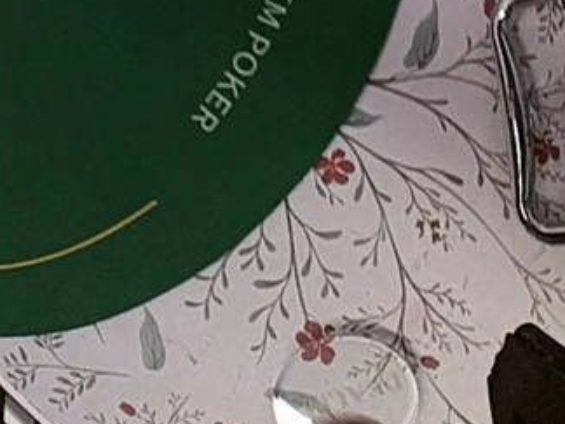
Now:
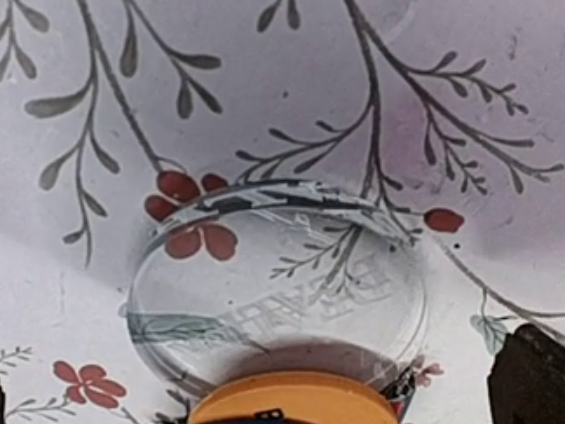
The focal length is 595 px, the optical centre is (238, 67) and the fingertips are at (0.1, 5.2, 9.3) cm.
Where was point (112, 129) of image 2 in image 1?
[290, 298]
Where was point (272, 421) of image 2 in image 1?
out of view
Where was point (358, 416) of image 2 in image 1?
out of view
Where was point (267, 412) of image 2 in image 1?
out of view
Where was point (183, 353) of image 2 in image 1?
[295, 414]
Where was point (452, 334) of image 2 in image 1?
out of view
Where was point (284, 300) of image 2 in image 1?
[350, 390]
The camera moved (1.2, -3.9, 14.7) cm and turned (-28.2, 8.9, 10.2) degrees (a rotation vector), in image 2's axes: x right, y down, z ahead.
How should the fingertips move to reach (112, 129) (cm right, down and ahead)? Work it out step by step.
Same point in image 1: (290, 298)
Lens distortion: too large to triangulate
Depth by eye ≈ 10.5 cm
Right of the camera = (x - centre x) * depth / focal length = (112 - 238) * 10.5 / 595 = -2.2 cm
Down from the camera = (y - centre y) * depth / focal length = (129 - 67) * 10.5 / 595 = 1.1 cm
From the fingertips = (right, down, depth) - fingertips = (-2.2, 1.1, 10.5) - (0.1, 5.2, 9.3) = (-2.3, -4.1, 1.2) cm
Is that point where the fingertips would close? no
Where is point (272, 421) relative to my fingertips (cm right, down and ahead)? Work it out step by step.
Same point in image 1: out of view, so can't triangulate
Depth by eye ≈ 11.1 cm
Right of the camera ≈ 0.7 cm
Down from the camera ≈ 7.5 cm
From the fingertips = (right, down, depth) - fingertips = (0.7, 7.5, 11.1) - (0.1, 5.2, 9.3) = (0.6, 2.3, 1.8) cm
Is that point where the fingertips would close? no
